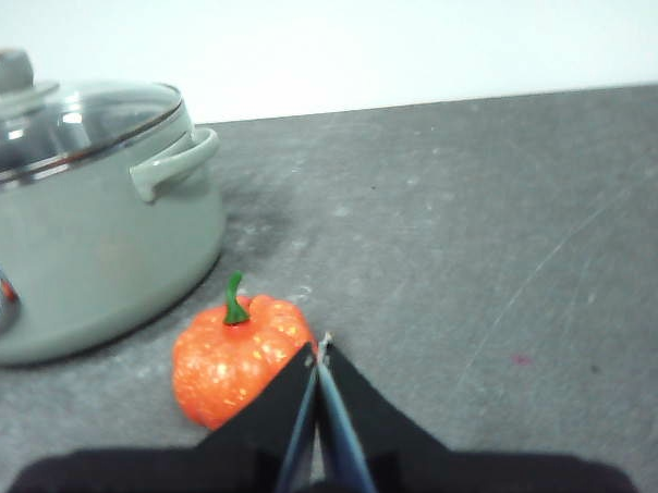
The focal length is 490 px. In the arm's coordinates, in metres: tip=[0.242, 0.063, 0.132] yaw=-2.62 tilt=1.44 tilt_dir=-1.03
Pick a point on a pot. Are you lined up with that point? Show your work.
Pot: pixel (95, 217)
Going straight down, the gripper lands: below the image
Offset right in the image ≈ -0.141 m
Offset up in the image ≈ 0.174 m
Image right, in the arm's axes = (cos(yaw), sin(yaw)) = (cos(-2.62), sin(-2.62)) = (-0.867, -0.498)
Image up, in the arm's axes = (-sin(yaw), cos(yaw)) = (0.498, -0.867)
Move = offset right × image right + offset up × image up = -0.141 × (-0.867, -0.498) + 0.174 × (0.498, -0.867) = (0.209, -0.081) m
Target = tip + move = (0.242, 0.063) + (0.209, -0.081) = (0.451, -0.018) m
Length of the move = √(0.209² + (-0.081)²) = 0.224 m
Lined up (within 0.02 m)? 0.224 ≥ 0.02, so no
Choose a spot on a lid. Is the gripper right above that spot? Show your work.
Lid: pixel (12, 125)
Going straight down, the gripper lands: below the image
Offset right in the image ≈ -0.218 m
Offset up in the image ≈ 0.255 m
Image right, in the arm's axes = (cos(yaw), sin(yaw)) = (cos(-2.62), sin(-2.62)) = (-0.867, -0.498)
Image up, in the arm's axes = (-sin(yaw), cos(yaw)) = (0.498, -0.867)
Move = offset right × image right + offset up × image up = -0.218 × (-0.867, -0.498) + 0.255 × (0.498, -0.867) = (0.316, -0.113) m
Target = tip + move = (0.242, 0.063) + (0.316, -0.113) = (0.558, -0.050) m
Length of the move = √(0.316² + (-0.113)²) = 0.336 m
Lined up (within 0.02 m)? 0.336 ≥ 0.02, so no
